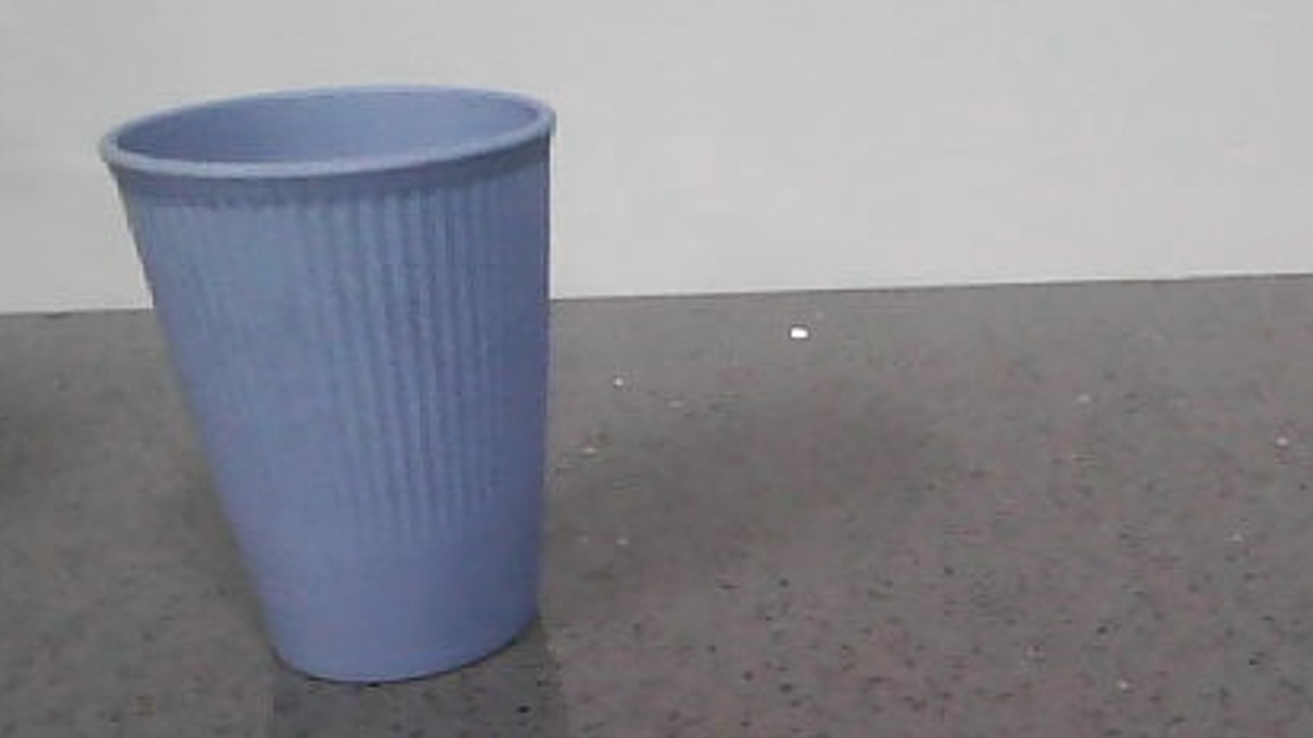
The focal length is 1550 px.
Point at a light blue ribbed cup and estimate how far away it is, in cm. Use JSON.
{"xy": [348, 383], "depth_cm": 28.2}
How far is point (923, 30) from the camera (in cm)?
54.1
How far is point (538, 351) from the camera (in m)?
0.314
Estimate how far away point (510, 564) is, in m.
0.322
